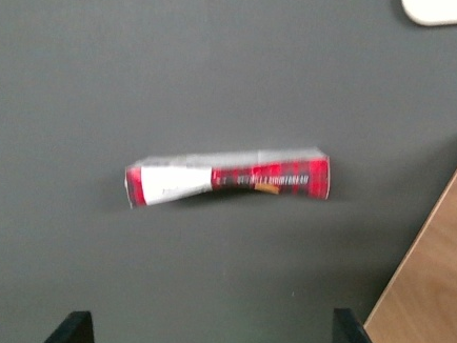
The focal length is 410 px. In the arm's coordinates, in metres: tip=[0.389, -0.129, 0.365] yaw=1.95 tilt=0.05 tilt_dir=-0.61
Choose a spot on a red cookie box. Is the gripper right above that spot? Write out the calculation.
Red cookie box: pixel (227, 180)
Going straight down, the gripper lands at: (237, 186)
Gap right in the picture ≈ -0.009 m
Gap up in the picture ≈ 0.006 m
Picture right, in the arm's axes = (cos(yaw), sin(yaw)) = (cos(1.95), sin(1.95)) = (-0.370, 0.929)
Picture up, in the arm's axes = (-sin(yaw), cos(yaw)) = (-0.929, -0.370)
Move = gap right · picture right + gap up · picture up = -0.009 · (-0.370, 0.929) + 0.006 · (-0.929, -0.370) = (-0.002, -0.011) m
Target = tip + move = (0.389, -0.129) + (-0.002, -0.011) = (0.387, -0.140) m
Length of the move = √((-0.002)² + (-0.011)²) = 0.011 m
Lined up (within 0.02 m)? 0.011 < 0.02, so yes
